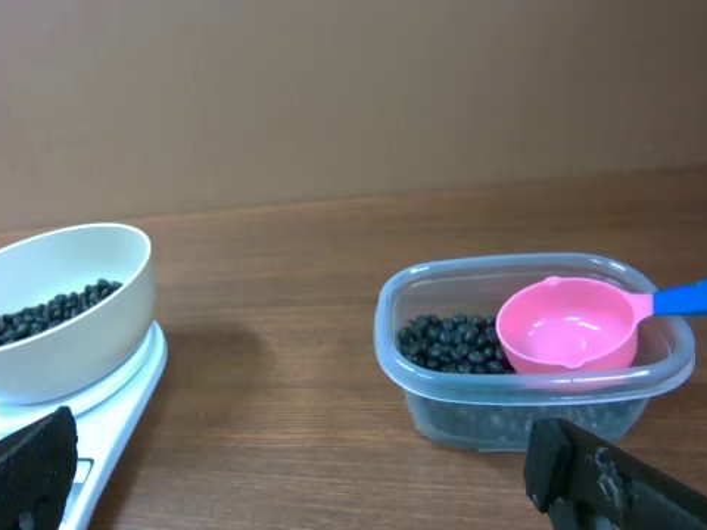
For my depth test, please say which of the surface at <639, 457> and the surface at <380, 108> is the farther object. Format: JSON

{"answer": "surface at <380, 108>"}

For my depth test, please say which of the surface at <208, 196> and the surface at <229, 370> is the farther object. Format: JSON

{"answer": "surface at <208, 196>"}

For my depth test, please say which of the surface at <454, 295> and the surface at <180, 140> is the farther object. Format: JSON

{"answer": "surface at <180, 140>"}

